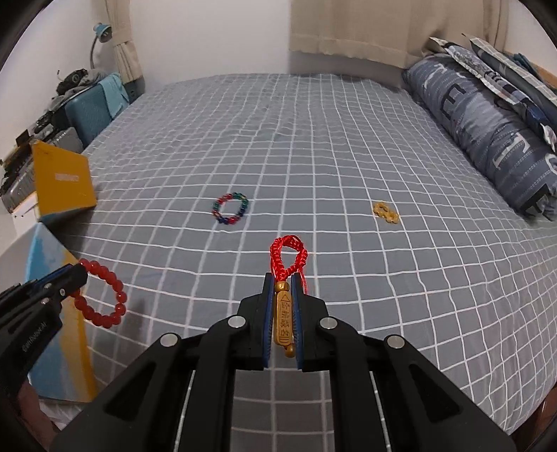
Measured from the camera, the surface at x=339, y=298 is 23.7 cm away.
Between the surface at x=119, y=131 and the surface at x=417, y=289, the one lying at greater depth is the surface at x=119, y=131.
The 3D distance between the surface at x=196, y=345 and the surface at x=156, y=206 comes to 35.7 cm.
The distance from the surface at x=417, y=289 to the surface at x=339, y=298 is 11.3 cm.
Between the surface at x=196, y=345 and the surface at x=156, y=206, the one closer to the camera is the surface at x=196, y=345.
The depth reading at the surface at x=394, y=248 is 28.3 cm.
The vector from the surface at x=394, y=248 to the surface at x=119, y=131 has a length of 99.2 cm.
